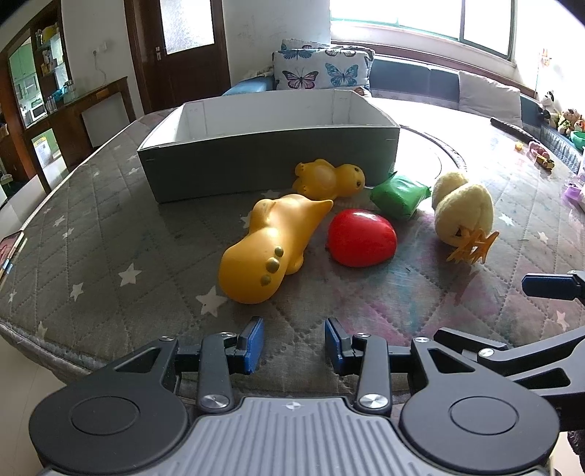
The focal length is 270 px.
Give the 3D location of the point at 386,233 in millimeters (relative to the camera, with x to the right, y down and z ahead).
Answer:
(68, -17, 193)

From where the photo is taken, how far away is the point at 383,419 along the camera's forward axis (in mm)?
53

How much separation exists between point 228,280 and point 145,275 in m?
0.095

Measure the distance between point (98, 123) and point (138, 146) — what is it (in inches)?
93.00

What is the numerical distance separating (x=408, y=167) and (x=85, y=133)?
2890 millimetres

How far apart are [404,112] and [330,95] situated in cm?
23.7

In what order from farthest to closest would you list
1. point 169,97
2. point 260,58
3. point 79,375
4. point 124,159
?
point 169,97
point 260,58
point 124,159
point 79,375

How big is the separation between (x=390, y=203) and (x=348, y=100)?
0.234 metres

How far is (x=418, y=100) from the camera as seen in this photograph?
1.488m

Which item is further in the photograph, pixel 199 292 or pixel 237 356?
pixel 199 292

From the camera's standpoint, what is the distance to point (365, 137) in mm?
233

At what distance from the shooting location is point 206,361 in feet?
0.261

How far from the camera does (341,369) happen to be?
9.7cm

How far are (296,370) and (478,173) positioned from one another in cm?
35.3

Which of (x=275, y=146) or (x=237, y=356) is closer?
(x=237, y=356)

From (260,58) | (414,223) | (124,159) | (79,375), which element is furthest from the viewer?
(260,58)

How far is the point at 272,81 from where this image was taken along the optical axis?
139.8 centimetres

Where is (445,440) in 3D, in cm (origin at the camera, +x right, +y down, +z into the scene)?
(3.3, 4.0, 4.2)

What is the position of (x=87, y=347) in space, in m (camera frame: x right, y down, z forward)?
(-0.156, 0.068, 0.152)

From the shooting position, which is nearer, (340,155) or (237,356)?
(237,356)

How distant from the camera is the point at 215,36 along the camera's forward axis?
1.466 meters

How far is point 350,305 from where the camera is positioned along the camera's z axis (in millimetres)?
175

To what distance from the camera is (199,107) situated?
34.4 cm
